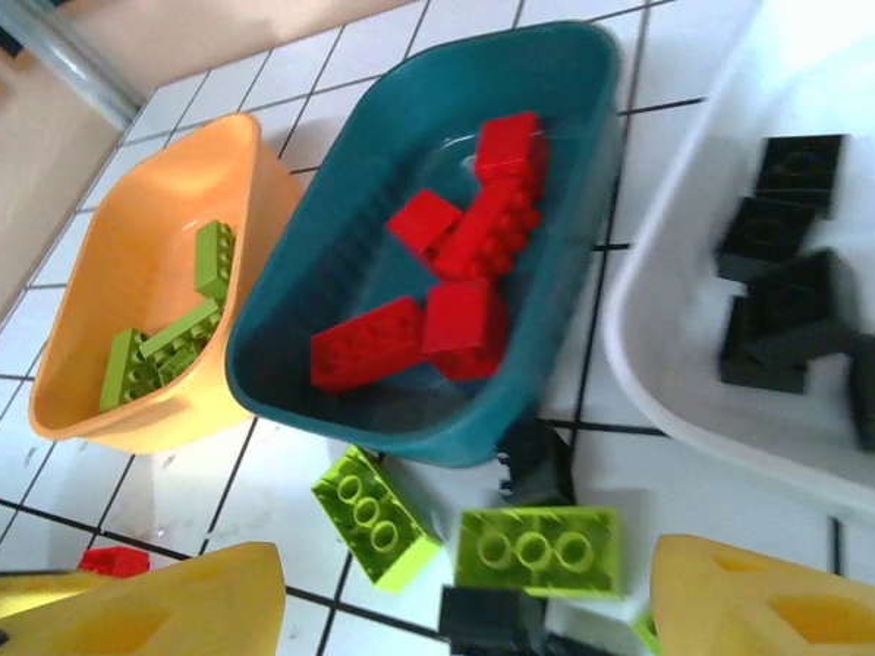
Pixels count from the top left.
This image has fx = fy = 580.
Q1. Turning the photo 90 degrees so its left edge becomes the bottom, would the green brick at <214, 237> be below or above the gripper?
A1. below

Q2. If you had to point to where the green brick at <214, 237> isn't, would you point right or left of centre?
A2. right

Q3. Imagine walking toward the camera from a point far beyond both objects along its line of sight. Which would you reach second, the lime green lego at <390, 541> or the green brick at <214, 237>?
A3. the lime green lego

